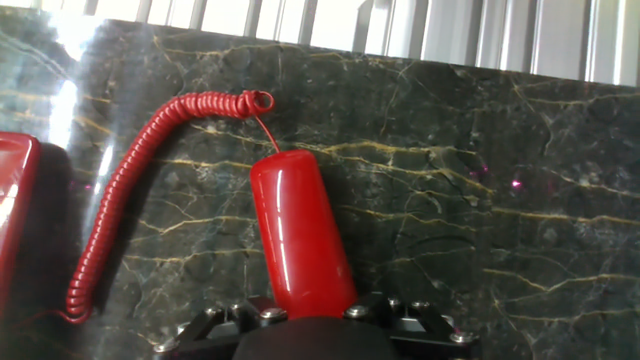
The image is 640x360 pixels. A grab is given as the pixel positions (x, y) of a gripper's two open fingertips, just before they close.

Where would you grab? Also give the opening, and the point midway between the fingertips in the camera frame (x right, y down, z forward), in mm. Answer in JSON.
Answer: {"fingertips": [[116, 148], [157, 185]], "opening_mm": 39, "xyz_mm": [-127, -6, 308]}

